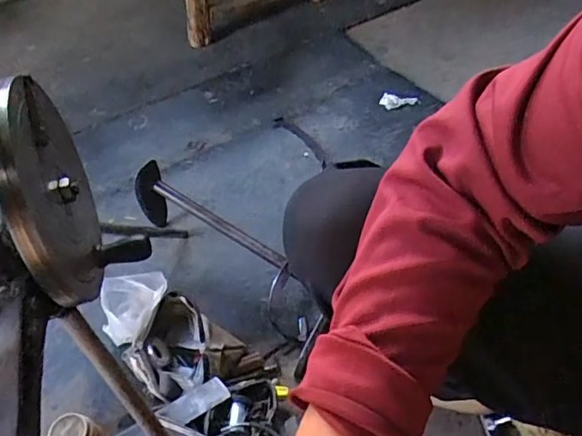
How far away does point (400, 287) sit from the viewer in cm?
28.7

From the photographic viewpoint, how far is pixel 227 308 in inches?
31.69

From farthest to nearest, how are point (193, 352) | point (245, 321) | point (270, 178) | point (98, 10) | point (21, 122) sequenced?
point (98, 10)
point (270, 178)
point (245, 321)
point (193, 352)
point (21, 122)

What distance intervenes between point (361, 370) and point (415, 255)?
2.81 inches

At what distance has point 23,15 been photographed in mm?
1048

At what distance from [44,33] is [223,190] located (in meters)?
0.527

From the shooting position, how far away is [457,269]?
0.289 m

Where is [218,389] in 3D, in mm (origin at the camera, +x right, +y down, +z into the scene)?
(-91, 218, 649)

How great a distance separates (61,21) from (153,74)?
22.7cm

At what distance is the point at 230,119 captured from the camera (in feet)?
3.212

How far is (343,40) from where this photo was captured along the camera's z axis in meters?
0.930

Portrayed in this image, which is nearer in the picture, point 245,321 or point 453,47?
point 245,321

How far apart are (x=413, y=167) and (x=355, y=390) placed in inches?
5.36

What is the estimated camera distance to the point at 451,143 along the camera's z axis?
0.296 metres

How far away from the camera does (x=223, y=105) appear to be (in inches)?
39.11

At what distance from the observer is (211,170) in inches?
36.67

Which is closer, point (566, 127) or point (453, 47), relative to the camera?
point (566, 127)

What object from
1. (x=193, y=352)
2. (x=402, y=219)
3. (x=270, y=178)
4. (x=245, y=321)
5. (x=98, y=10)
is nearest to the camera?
(x=402, y=219)

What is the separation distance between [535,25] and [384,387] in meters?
0.886

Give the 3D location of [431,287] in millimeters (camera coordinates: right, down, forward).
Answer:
(79, 39, 286)

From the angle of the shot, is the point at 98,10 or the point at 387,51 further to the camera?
the point at 98,10

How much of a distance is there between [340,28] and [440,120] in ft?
2.215

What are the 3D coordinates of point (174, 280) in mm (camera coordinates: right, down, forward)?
(-188, 100, 827)
